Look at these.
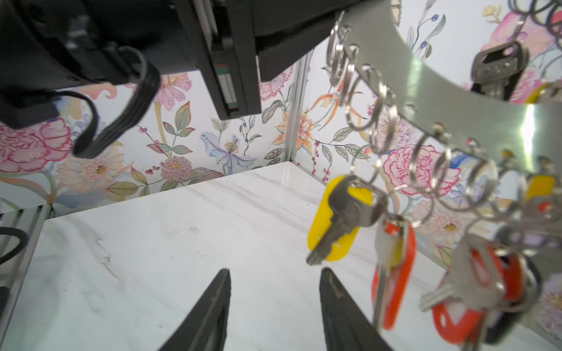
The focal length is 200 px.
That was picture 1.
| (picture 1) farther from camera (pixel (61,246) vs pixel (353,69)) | Pixel (61,246) |
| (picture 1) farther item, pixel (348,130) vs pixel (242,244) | Pixel (348,130) |
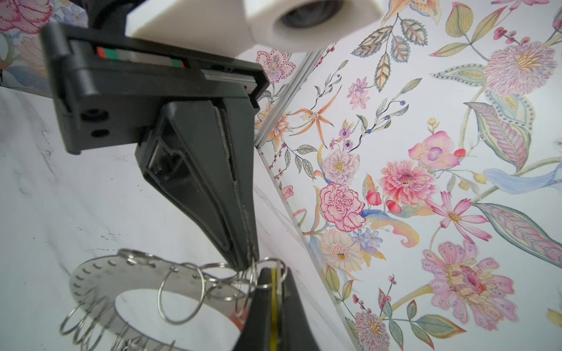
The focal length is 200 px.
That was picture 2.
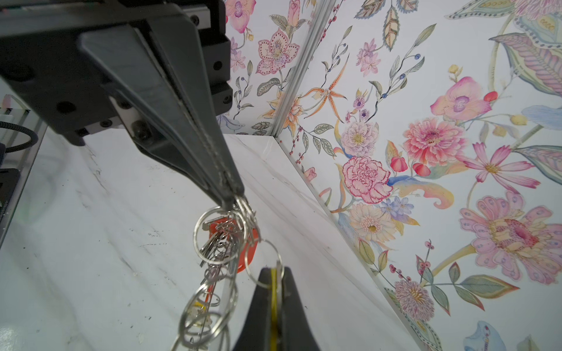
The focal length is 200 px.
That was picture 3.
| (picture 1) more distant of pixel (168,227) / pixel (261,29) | Pixel (168,227) |
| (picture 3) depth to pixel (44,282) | 11.9 in |
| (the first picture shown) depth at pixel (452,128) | 2.9 in |
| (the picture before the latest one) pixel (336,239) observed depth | 24.5 in |
